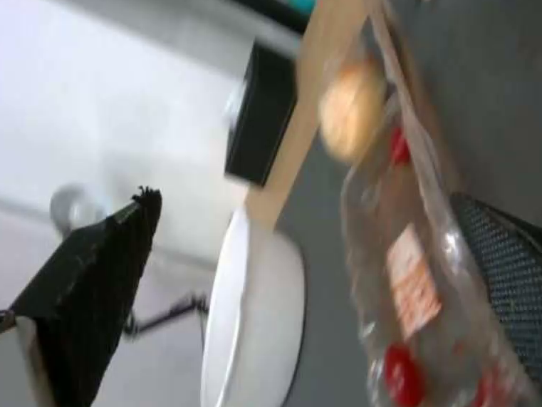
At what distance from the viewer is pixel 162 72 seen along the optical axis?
0.772 m

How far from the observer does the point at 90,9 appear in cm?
70.9

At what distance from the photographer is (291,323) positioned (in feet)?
1.391

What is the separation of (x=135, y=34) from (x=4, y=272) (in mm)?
654

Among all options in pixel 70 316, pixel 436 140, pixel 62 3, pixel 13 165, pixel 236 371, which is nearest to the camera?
pixel 70 316

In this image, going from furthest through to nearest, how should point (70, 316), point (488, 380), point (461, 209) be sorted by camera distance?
point (488, 380) > point (461, 209) > point (70, 316)

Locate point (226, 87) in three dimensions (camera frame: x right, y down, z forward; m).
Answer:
(-0.103, -0.201, 0.796)

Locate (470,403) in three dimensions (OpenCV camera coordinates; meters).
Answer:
(0.113, 0.085, 0.195)

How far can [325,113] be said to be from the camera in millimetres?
360

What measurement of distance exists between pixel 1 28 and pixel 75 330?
2.803ft

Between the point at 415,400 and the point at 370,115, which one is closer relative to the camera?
the point at 415,400

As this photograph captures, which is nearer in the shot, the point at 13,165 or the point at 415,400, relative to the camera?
the point at 415,400

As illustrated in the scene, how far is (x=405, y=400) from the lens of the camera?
0.220 meters

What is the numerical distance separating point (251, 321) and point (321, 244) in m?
0.120

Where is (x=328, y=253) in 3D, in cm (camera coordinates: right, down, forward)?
(7.1, 4.5, 42.9)

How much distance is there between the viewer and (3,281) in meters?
0.958

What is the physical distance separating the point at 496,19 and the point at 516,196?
0.353ft

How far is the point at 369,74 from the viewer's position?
34.5 centimetres

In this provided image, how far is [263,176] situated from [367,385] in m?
0.506

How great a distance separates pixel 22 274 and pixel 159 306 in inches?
15.23

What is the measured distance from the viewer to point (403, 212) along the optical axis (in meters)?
0.285

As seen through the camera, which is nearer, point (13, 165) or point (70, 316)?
point (70, 316)

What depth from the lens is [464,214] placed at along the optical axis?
11.1cm
